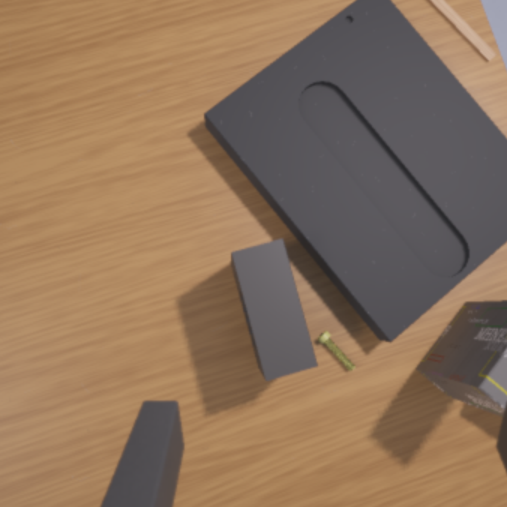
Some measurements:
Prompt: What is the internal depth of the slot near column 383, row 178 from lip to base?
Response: 6 millimetres

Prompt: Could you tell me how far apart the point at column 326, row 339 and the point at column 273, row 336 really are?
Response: 83 millimetres

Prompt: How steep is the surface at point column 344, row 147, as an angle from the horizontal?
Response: 0 deg

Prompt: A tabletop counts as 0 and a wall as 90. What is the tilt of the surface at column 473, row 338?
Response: 90 deg

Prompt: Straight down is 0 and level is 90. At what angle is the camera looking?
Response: 7 deg

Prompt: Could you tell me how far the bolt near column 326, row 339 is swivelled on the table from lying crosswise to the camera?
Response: 48 deg

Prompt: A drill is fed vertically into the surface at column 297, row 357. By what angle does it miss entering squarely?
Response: 0 deg

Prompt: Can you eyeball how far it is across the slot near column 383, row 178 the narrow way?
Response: 37 millimetres

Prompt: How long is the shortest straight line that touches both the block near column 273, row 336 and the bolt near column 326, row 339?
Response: 15 millimetres

